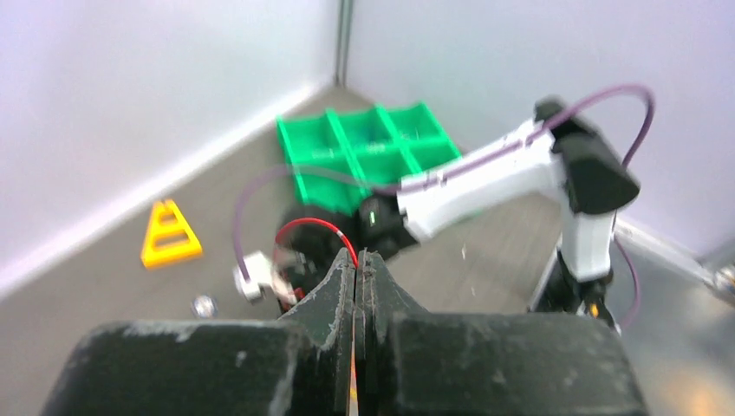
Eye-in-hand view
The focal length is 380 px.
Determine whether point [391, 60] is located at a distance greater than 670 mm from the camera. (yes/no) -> yes
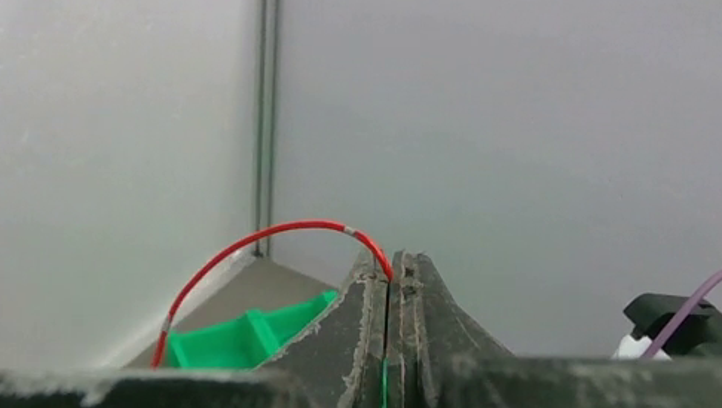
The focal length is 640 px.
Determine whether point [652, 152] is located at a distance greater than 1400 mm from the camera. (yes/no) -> no
